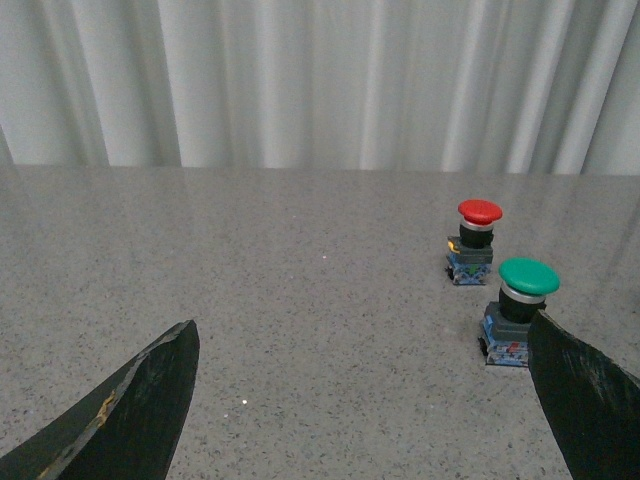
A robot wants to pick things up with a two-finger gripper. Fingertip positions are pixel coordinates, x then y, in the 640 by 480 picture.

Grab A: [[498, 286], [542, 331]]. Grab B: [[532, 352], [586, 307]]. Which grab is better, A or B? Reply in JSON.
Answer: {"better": "A", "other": "slips"}

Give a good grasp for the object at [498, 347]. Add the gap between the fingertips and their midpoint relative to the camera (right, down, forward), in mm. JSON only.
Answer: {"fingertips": [[475, 293], [565, 322]], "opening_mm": 60, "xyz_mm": [141, 43, 281]}

